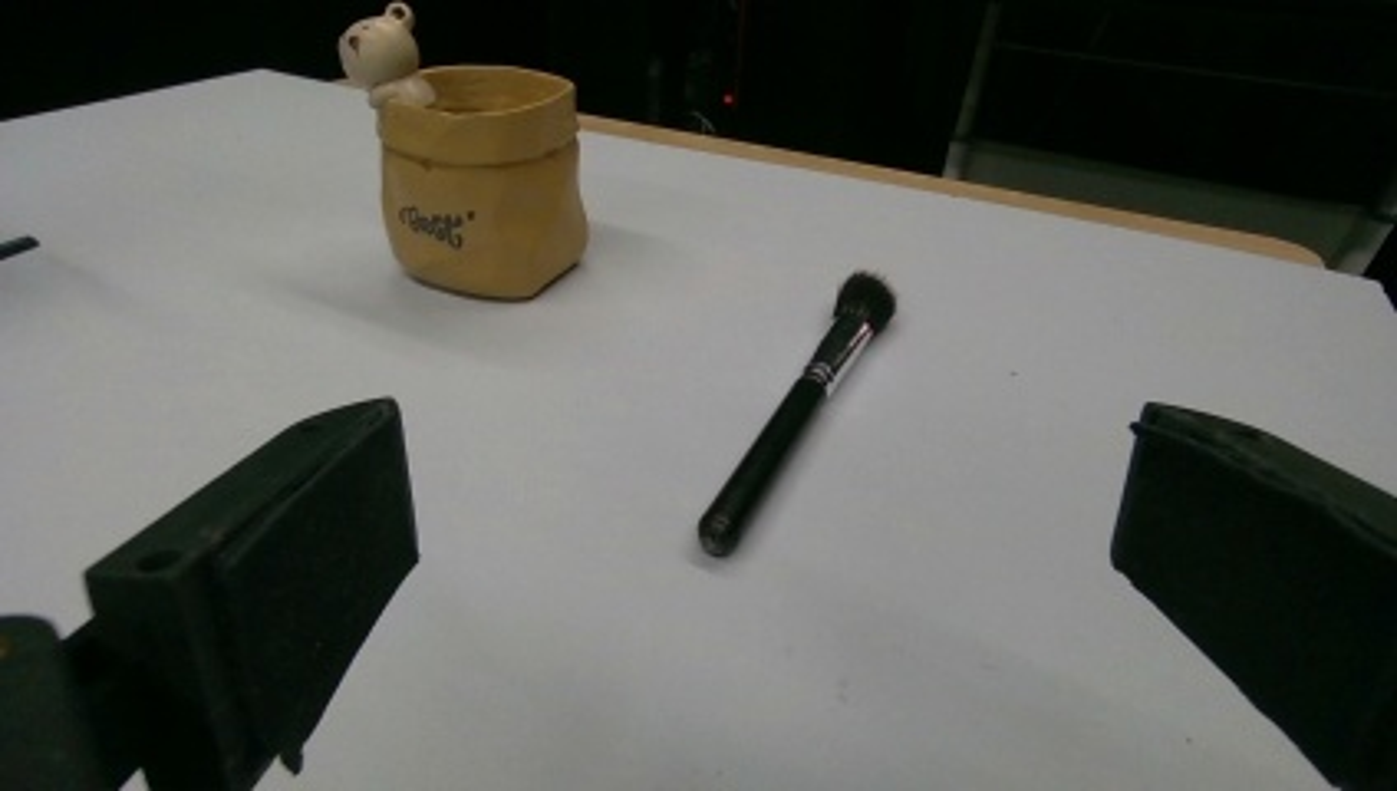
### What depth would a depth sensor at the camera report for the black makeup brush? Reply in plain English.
That's 21.7 cm.

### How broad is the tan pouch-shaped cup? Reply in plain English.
Something like 7.7 cm.

